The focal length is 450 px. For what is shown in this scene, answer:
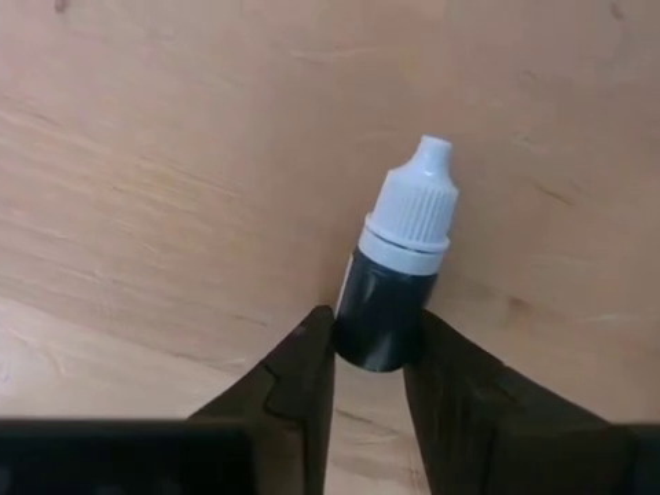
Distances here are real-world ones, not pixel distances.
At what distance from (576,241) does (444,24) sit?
0.200 feet

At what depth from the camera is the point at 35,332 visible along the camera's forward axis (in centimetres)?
11.6

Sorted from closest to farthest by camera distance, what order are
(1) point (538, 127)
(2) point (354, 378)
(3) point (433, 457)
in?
1. (3) point (433, 457)
2. (1) point (538, 127)
3. (2) point (354, 378)

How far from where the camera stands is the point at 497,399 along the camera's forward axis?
0.061 metres

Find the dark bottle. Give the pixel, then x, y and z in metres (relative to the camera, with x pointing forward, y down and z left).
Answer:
(385, 305), at (0.094, 0.012, -0.012)

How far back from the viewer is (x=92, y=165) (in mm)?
102

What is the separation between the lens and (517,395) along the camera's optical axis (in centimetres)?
6.2

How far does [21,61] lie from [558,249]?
0.131 metres

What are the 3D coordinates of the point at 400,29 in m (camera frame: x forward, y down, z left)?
(0.094, -0.046, -0.015)

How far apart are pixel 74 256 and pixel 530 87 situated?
0.376ft

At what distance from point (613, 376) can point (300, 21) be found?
0.123 meters

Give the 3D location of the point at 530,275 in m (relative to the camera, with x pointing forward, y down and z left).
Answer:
(0.113, 0.007, -0.051)

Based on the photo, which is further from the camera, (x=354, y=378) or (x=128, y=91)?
(x=354, y=378)

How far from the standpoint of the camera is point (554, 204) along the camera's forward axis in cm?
10.7

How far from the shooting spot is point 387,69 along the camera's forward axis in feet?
0.318

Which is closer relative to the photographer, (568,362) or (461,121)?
(461,121)

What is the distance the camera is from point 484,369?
0.071 metres

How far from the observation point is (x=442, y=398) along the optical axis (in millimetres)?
76
